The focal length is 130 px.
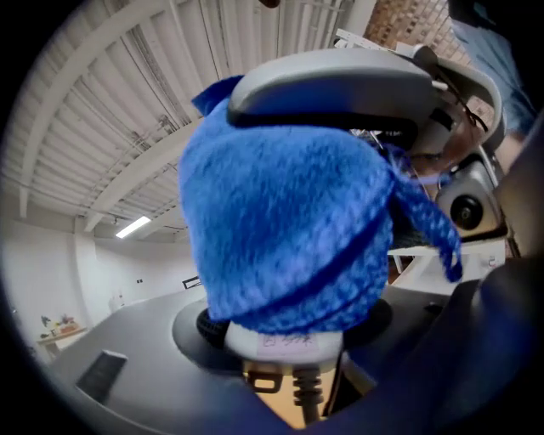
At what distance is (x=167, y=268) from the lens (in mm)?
3120

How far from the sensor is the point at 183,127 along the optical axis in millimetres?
1312

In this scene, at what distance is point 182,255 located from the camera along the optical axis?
386.8 centimetres

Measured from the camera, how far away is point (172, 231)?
12.407 feet

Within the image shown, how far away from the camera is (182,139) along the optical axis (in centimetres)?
128.0

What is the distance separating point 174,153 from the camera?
52.73 inches

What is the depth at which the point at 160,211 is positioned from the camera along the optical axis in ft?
8.730

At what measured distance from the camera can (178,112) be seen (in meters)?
1.103

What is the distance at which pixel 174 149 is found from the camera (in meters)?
1.292
